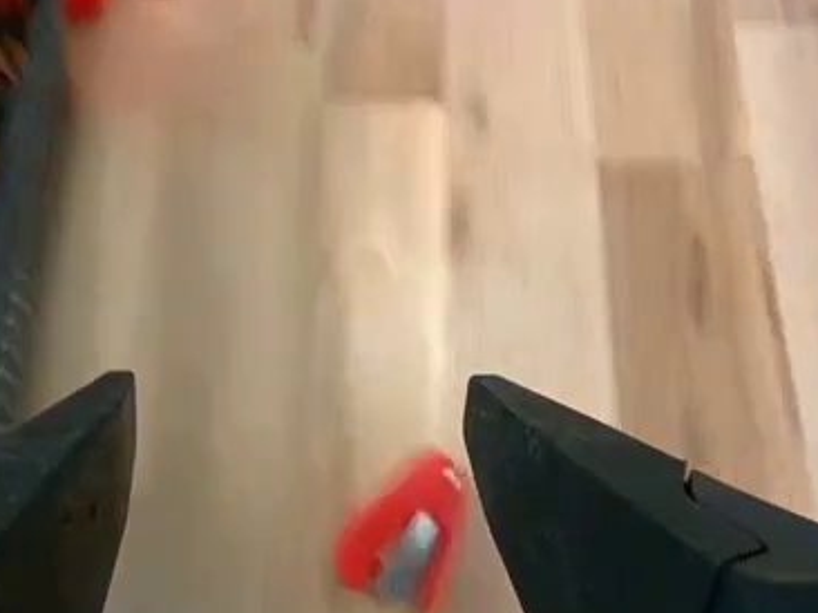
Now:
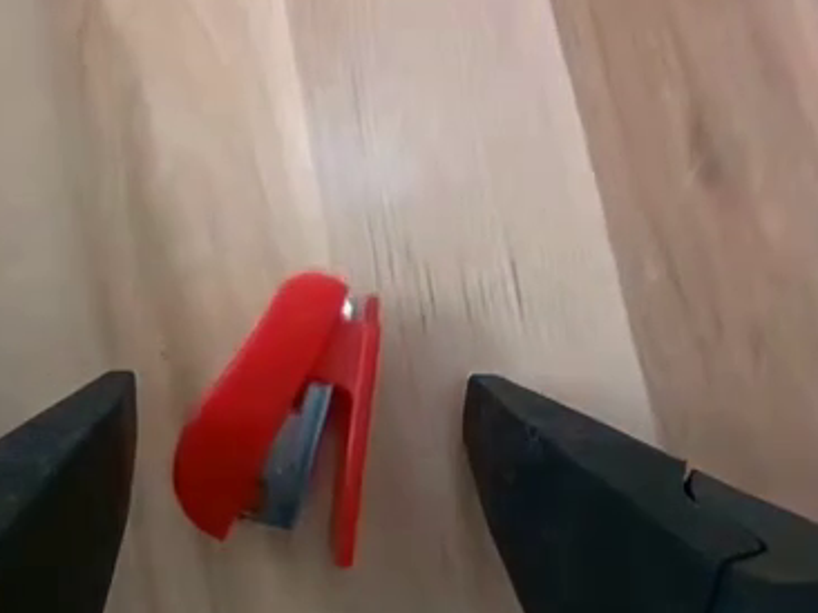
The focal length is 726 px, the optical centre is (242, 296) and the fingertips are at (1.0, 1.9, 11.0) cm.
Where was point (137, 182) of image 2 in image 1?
[334, 374]
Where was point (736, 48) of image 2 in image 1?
[721, 373]
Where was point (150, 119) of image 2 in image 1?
[349, 334]
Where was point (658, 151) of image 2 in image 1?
[660, 424]
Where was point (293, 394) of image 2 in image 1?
[406, 514]
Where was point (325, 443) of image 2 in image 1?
[430, 556]
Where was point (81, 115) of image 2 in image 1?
[308, 326]
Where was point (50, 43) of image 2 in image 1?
[297, 279]
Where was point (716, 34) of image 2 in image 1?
[710, 360]
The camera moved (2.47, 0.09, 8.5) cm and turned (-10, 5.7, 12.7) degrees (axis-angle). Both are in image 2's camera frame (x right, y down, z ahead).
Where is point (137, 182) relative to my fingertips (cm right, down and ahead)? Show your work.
Same point in image 1: (334, 374)
Lens distortion: small
Without the rotation = (334, 374) rotated by (10, -5.7, -12.7) degrees = (262, 234)
Disparity in x = 262 − 137 = 125 px
Pixels from centre = 262 − 242 = 20 px
Depth = (focal length × move right − pixels from centre × move ahead) ÷ disparity = (726 × 2.47 − 20 × 8.5) ÷ 125 = (1793.22 − 170) ÷ 125 = 1623.22 ÷ 125 = 13.0 cm
Right of the camera = (x − centre x) × depth ÷ focal length = (137 − 242) × 13.0 ÷ 726 = -1.9 cm
Down from the camera = (y − centre y) × depth ÷ focal length = (182 − 296) × 13.0 ÷ 726 = -2.0 cm
From the fingertips = (right, down, depth) − fingertips = (-1.9, -2.0, 13.0) − (1.0, 1.9, 11.0) = (-2.9, -3.9, 2.0) cm
Between the fingers? no
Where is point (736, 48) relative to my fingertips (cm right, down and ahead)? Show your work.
Same point in image 1: (721, 373)
Lens distortion: small
Without the rotation = (721, 373) rotated by (10, -5.7, -12.7) degrees = (619, 152)
Disparity in x = 619 − 736 = -117 px
Pixels from centre = 619 − 242 = 377 px
Depth = (focal length × move right − pixels from centre × move ahead) ÷ disparity = (726 × 2.47 − 377 × 8.5) ÷ (-117) = (1793.22 − 3204.5) ÷ (-117) = -1411.28 ÷ (-117) = 12.1 cm
Right of the camera ≈ 8.4 cm
Down from the camera ≈ -4.2 cm
From the fingertips = (right, down, depth) − fingertips = (8.4, -4.2, 12.1) − (1.0, 1.9, 11.0) = (7.4, -6.1, 1.1) cm
Between the fingers? no
